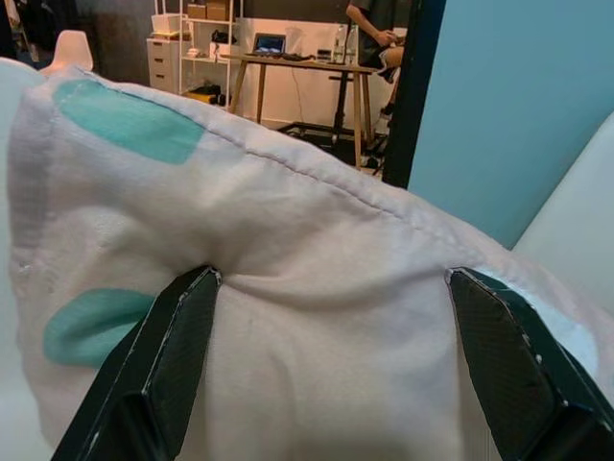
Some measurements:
From the lens, pixel column 336, row 361 is about 10.2 centimetres away.
The picture puts pixel column 580, row 345 at a depth of 11.7 centimetres.
From the viewpoint of this photo, pixel column 386, row 297 is 10.7 centimetres away.
distance from pixel column 509, row 338 to pixel column 580, row 345 is roughly 5.3 centimetres
